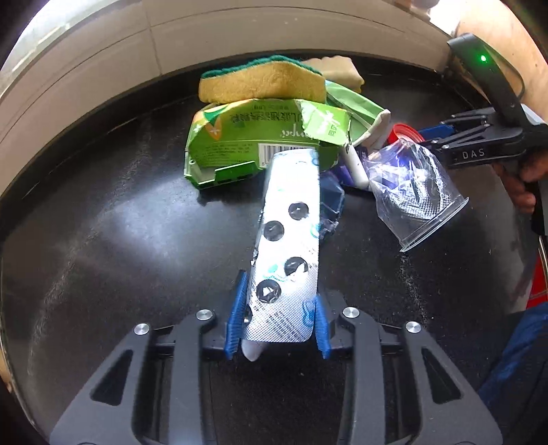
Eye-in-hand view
Is the silver blister pack seen at (282, 288) more than 5 cm in width?
No.

Depth estimate for the silver blister pack seen at (282, 288), please. Give it in centimetres. Number only.
9.6

camera to the yellow sponge seen at (276, 76) distance pls
Give it in centimetres. Number only.
10.2

